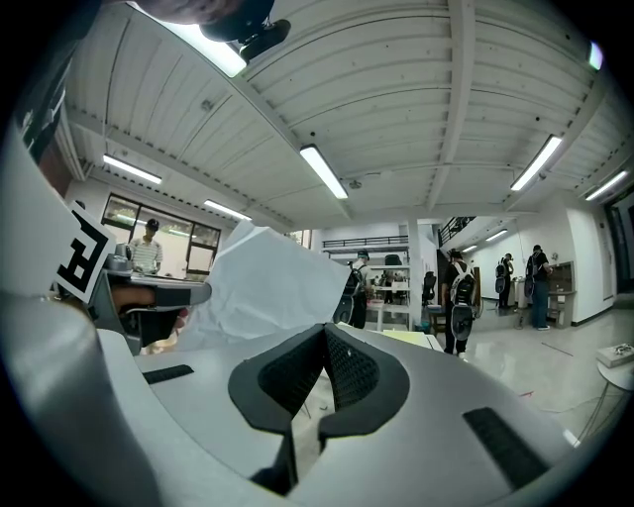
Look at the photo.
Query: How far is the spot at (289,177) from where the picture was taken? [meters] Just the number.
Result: 2.52
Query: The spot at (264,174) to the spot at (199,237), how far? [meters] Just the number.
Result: 3.37
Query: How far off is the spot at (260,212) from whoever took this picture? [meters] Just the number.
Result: 3.59
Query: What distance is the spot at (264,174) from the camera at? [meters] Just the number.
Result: 2.40
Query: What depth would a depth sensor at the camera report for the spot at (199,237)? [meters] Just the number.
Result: 3.94
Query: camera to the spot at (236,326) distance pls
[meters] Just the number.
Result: 0.17
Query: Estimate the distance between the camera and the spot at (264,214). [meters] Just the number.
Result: 3.70
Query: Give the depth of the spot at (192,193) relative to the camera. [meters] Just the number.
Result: 2.84
